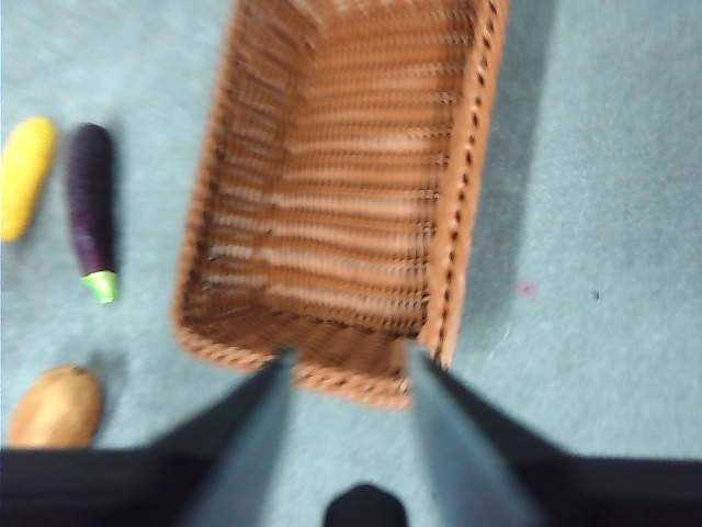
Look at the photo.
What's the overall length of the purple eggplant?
Approx. 15.3 cm.

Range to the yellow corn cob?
Approx. 47.4 cm.

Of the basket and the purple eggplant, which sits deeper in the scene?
The purple eggplant.

